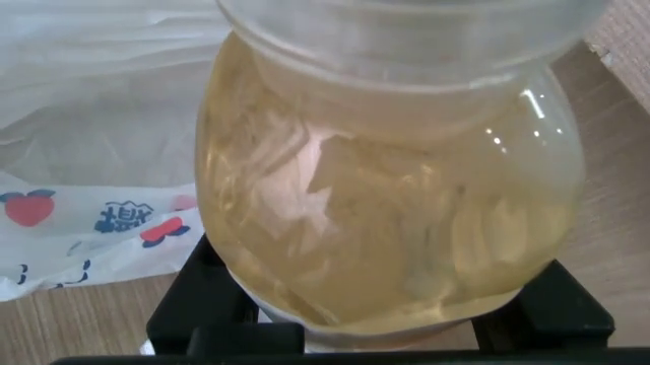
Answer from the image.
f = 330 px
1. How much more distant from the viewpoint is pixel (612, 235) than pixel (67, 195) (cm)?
My estimate is 8.2 centimeters.
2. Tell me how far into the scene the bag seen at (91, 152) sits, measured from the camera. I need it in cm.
Estimated at 26.1 centimeters.
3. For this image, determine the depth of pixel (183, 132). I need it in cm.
Close to 30.5 centimeters.
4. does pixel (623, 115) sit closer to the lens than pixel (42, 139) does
no
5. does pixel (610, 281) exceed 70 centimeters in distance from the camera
no
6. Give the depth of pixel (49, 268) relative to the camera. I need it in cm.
About 18.0 centimeters from the camera.
